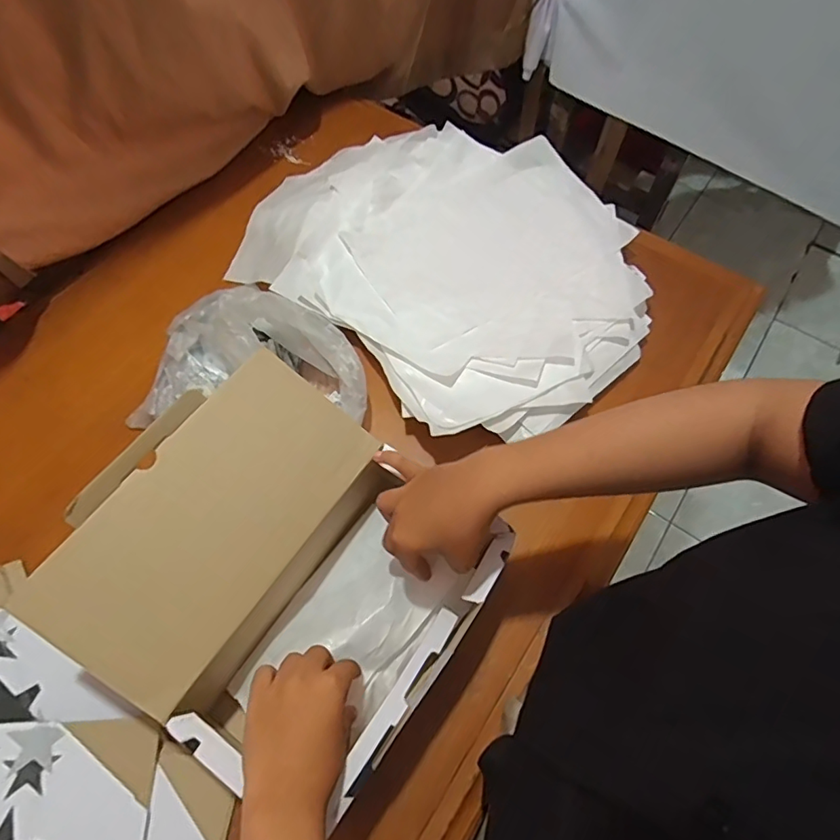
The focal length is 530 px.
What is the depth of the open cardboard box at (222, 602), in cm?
45.4
